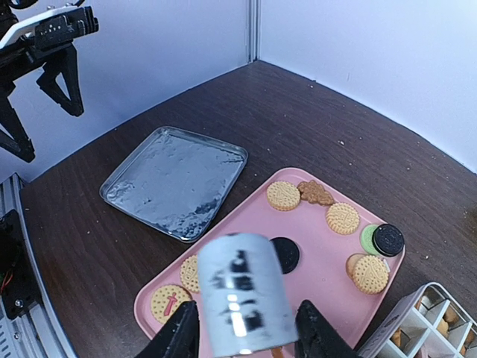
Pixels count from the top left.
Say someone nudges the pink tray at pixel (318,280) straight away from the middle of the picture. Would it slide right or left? right
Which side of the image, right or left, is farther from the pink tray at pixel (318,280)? left
